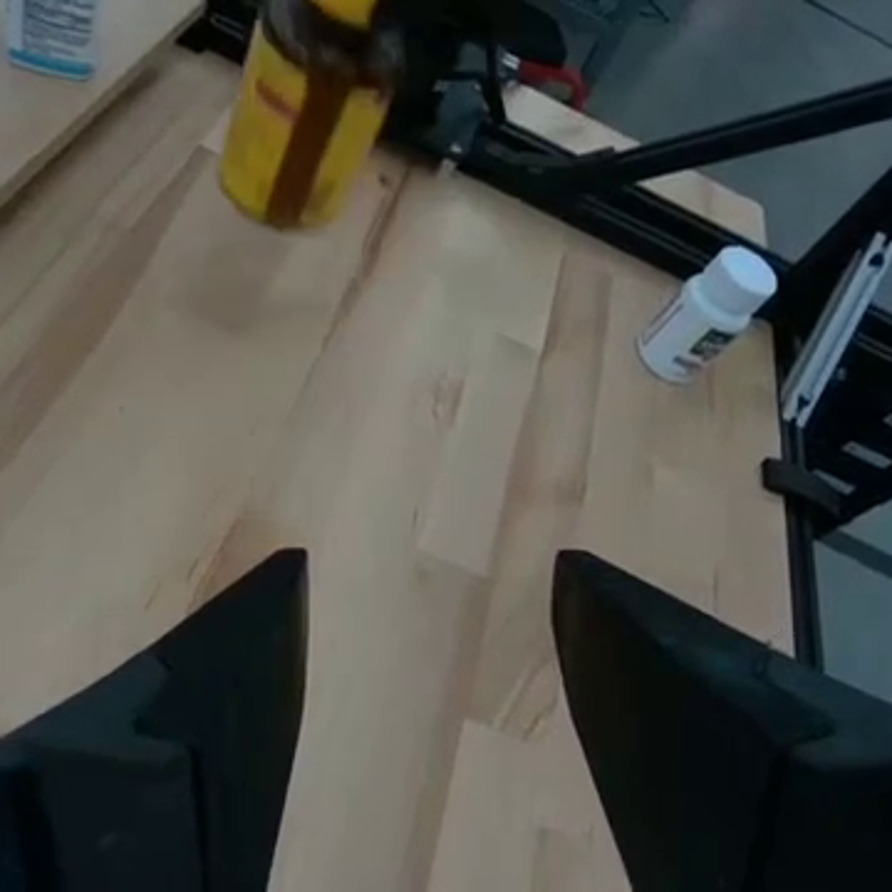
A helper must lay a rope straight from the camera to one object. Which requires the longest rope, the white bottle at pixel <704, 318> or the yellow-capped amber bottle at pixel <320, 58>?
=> the white bottle
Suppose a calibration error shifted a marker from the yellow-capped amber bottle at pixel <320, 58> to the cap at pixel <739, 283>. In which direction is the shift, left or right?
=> right
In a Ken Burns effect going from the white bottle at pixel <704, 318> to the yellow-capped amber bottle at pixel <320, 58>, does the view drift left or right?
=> left
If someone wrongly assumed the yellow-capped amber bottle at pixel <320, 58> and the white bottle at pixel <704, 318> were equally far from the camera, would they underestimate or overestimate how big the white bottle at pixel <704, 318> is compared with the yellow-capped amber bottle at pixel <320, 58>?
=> underestimate
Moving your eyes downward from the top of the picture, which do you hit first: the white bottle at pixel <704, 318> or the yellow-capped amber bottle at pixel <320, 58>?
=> the yellow-capped amber bottle
